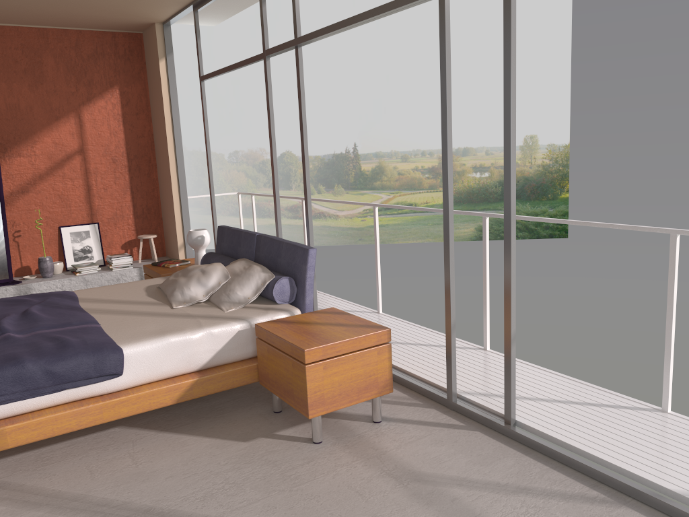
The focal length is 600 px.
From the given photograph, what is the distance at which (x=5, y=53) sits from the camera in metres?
6.79

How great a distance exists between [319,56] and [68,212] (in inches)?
698

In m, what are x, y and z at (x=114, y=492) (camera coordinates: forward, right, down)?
(2.89, -1.11, 1.13)

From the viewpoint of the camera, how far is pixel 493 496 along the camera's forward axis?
270cm

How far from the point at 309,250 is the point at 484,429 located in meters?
1.56

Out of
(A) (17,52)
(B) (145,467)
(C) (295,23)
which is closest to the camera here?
(B) (145,467)

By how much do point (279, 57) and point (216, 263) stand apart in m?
20.7

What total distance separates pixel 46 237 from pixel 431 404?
220 inches

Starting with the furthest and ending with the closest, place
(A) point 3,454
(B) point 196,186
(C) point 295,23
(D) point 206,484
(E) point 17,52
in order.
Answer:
(B) point 196,186
(E) point 17,52
(C) point 295,23
(A) point 3,454
(D) point 206,484

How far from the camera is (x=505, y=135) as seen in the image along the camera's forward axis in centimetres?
299

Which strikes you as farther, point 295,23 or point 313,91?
point 313,91

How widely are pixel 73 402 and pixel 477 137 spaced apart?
2171cm

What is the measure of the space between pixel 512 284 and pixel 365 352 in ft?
2.88

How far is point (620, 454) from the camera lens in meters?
2.87

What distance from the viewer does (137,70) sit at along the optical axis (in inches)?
298

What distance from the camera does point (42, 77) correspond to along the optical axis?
702 cm

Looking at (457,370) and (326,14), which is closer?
(457,370)

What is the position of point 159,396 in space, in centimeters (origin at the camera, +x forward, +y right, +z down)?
(339, -105, 78)

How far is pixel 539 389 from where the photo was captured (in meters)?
3.65

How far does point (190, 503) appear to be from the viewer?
9.07 feet

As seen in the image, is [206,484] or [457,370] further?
[457,370]

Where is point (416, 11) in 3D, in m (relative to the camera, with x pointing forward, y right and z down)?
(22.57, 2.74, -9.33)

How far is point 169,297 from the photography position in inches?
167
